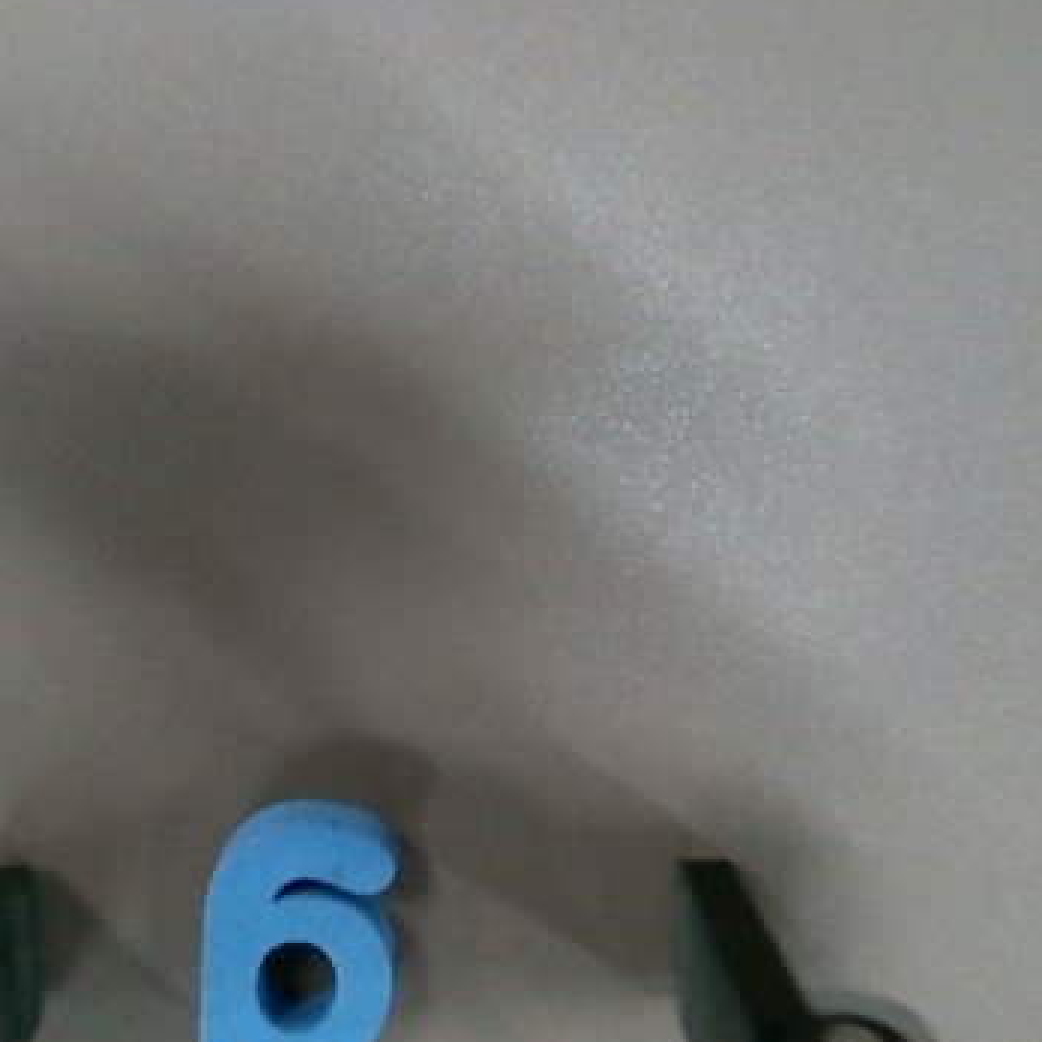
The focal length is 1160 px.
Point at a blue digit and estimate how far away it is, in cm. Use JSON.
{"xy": [303, 869], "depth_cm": 13.8}
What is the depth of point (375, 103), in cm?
13.5
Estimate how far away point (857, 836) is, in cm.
14.6
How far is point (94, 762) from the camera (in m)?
0.143
